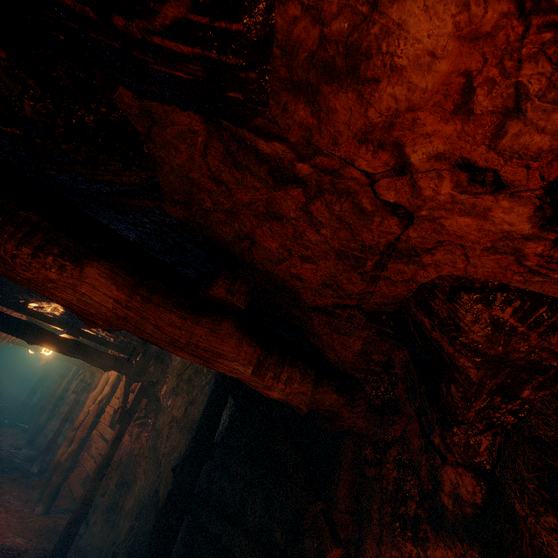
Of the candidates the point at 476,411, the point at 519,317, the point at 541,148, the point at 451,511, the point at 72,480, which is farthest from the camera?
the point at 72,480

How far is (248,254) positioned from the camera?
2.09 meters

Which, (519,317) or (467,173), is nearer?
(467,173)

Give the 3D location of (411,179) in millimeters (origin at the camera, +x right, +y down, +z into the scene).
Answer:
(617, -463, 1295)

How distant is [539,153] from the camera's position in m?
1.02

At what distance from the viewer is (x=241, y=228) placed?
75.1 inches

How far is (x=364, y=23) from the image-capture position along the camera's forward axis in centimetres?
90

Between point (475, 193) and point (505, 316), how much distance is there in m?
0.91

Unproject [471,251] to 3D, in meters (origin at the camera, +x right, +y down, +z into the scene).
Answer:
(1.04, -0.15, 1.51)

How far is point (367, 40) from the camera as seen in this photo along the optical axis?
937mm

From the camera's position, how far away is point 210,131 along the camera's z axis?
52.4 inches

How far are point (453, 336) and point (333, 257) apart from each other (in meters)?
0.98

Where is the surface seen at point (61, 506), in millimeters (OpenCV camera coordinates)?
(-6213, 6512, 7969)

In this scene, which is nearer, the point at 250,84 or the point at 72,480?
the point at 250,84

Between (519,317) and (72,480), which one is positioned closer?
(519,317)

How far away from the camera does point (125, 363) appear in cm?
674

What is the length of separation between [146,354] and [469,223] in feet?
25.7

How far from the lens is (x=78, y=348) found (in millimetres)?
6172

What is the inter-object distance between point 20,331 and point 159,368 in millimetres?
3047

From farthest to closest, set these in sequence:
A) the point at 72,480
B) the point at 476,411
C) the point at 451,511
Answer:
the point at 72,480 > the point at 451,511 > the point at 476,411

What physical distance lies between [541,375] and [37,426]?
18068 millimetres

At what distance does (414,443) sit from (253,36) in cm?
321

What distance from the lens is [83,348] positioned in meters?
6.24
